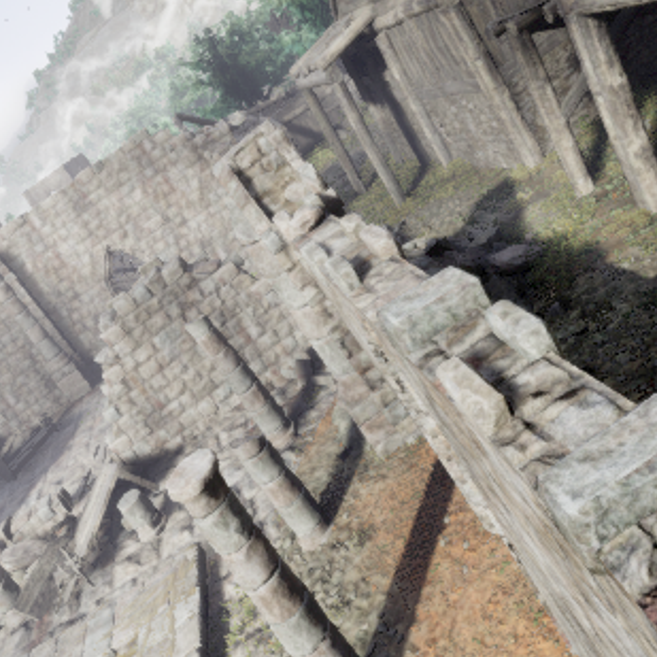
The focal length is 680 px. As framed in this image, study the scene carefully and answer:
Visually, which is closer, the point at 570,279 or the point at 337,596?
the point at 337,596

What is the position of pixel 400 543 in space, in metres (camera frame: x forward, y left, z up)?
(10.45, -0.98, -3.04)

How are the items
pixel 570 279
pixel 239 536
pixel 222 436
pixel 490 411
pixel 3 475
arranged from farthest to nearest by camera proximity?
pixel 3 475 > pixel 222 436 > pixel 570 279 > pixel 239 536 > pixel 490 411

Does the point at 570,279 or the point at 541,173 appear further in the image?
the point at 541,173

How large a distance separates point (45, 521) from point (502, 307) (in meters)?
15.9

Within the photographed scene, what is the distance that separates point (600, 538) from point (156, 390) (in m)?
14.7

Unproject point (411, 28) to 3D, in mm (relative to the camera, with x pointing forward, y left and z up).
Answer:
(18621, -2287, 8475)

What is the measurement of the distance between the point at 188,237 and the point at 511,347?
71.7 feet

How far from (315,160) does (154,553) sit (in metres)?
24.3

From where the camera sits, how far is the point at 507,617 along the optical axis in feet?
27.6

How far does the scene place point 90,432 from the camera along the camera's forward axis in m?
22.1

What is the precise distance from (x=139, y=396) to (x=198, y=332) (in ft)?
13.7

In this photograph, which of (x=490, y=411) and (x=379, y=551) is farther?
(x=379, y=551)

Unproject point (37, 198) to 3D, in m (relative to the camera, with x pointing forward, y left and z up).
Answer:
(69.49, 31.55, 14.08)

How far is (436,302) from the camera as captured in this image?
5.55m

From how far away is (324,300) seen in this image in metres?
11.0

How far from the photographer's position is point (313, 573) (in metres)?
11.2

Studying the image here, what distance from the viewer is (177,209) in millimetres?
25033

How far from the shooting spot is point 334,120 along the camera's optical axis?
39.1m

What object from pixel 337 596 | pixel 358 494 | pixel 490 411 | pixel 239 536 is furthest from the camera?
pixel 358 494

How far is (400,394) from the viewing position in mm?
8639

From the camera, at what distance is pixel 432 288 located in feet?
18.9

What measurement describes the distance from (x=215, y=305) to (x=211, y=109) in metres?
42.2
